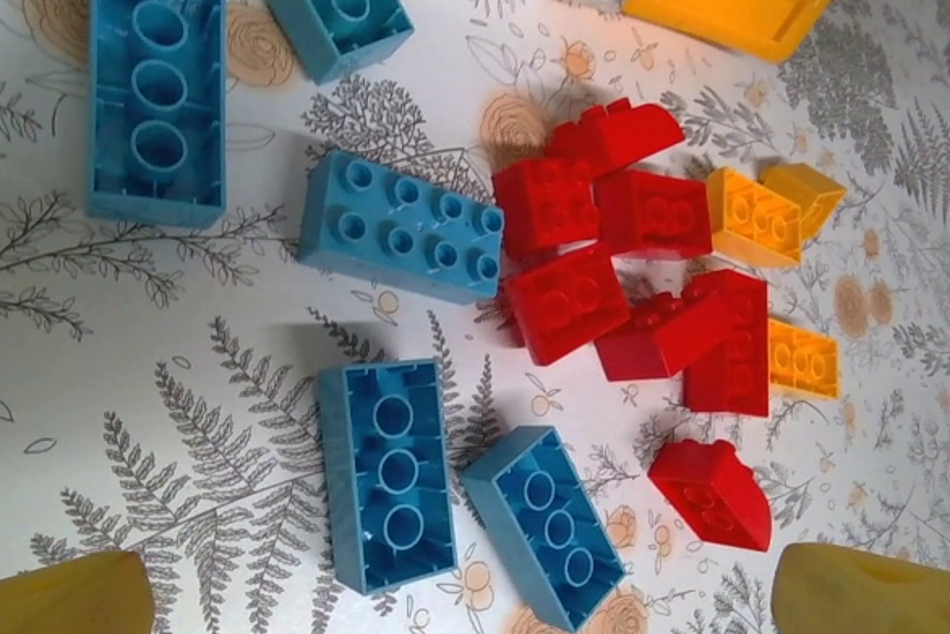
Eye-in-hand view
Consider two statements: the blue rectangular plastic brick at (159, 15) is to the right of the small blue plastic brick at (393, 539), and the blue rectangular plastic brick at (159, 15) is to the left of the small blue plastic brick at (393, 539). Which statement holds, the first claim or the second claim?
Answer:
the second claim
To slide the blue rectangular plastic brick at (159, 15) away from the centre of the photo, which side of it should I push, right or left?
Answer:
right
